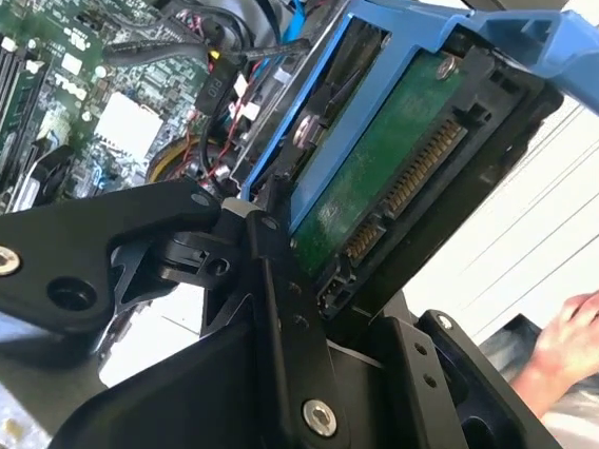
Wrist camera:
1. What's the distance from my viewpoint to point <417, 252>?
10.0 centimeters
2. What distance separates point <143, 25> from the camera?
31.5 centimeters
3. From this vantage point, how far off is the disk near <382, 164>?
10.4 centimeters
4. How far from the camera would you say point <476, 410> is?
10.0 centimeters
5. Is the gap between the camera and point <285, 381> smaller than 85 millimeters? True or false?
True
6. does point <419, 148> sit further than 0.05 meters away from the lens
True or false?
True
